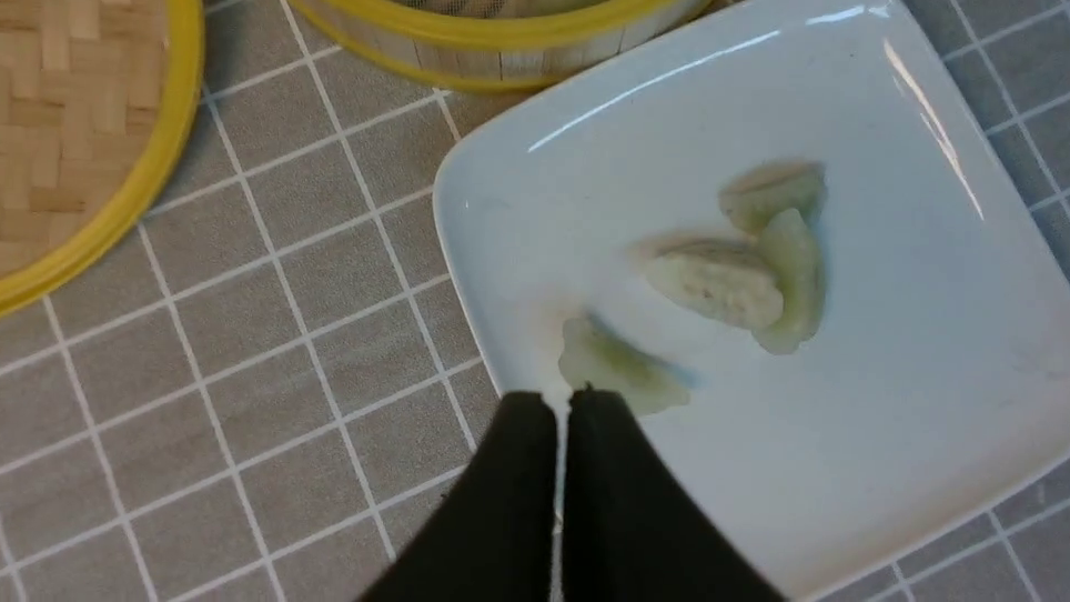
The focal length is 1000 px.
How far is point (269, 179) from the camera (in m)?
0.448
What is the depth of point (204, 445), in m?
0.426
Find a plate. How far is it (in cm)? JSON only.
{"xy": [841, 448], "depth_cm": 43.0}
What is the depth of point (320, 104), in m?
0.456
